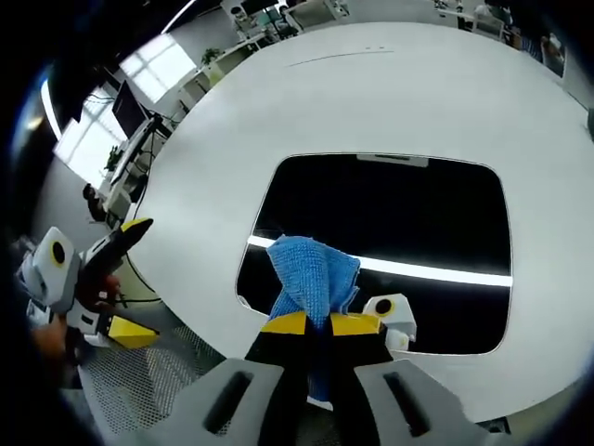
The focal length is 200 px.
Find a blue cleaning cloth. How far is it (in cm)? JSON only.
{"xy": [316, 274], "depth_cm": 10.4}
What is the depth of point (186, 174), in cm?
31.7
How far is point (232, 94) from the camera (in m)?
0.440
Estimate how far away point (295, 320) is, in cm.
9.2
